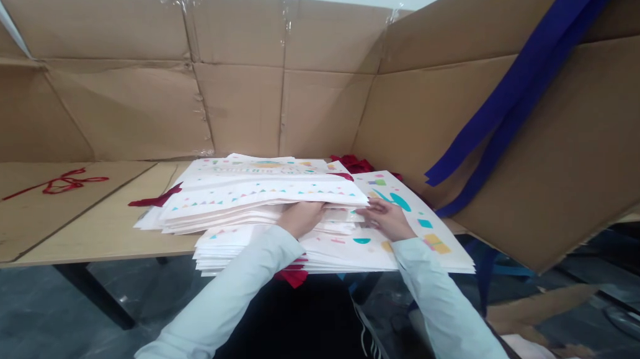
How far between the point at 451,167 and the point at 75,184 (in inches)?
38.59

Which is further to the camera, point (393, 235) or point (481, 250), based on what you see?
point (481, 250)

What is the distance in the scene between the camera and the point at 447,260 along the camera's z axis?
16.70 inches

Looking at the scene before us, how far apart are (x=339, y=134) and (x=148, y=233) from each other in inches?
31.33

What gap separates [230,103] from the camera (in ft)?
2.140

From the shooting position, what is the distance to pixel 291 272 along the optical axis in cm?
32.9

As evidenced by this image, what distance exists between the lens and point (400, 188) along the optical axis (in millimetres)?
624

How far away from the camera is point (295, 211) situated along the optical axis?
13.39 inches

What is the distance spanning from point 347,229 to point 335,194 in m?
0.102

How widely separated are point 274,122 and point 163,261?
1.111m

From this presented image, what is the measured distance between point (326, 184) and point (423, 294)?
27.4 centimetres

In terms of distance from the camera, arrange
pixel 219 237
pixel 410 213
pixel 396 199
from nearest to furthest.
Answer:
pixel 219 237, pixel 410 213, pixel 396 199

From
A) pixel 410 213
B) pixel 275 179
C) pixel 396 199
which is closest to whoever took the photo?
pixel 275 179

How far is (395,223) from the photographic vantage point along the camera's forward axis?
0.400 meters

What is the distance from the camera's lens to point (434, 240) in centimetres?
45.5

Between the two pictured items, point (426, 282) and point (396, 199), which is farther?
point (396, 199)

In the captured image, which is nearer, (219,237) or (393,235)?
(219,237)

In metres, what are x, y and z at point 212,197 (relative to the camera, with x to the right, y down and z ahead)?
(-0.220, 0.049, 0.366)

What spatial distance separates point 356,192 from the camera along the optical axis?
0.405 meters

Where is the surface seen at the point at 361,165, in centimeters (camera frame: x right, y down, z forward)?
(15.0, -7.5, 80.1)

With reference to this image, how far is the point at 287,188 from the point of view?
0.385 metres

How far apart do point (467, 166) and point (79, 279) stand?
42.40 inches

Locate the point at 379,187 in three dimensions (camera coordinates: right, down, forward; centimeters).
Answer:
(16.7, 3.0, 62.8)
